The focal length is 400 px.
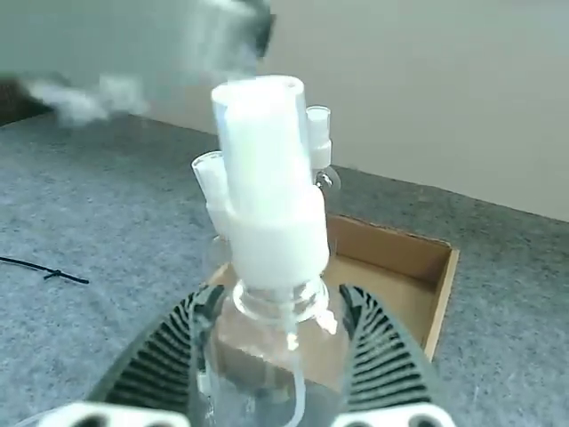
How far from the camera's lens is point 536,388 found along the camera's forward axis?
26.1 centimetres

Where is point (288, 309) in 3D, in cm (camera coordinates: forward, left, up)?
(10.2, 0.2, -2.4)

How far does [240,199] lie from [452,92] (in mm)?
390

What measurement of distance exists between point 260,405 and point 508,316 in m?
0.274

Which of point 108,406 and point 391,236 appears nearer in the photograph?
point 108,406

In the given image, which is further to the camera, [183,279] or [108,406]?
[183,279]

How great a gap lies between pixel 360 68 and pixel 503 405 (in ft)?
1.148

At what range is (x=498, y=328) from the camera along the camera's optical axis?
0.303m

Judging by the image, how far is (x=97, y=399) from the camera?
2.96 inches

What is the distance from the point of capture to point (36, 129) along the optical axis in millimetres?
600

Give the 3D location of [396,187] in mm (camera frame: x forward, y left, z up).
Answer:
(477, -121, 32)

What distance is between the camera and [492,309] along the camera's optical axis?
0.319 metres

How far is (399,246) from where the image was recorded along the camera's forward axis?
1.111ft

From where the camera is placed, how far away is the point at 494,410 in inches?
9.77

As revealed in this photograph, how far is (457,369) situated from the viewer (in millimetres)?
273

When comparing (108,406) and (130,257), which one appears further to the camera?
(130,257)

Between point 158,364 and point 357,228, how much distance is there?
27.7 centimetres
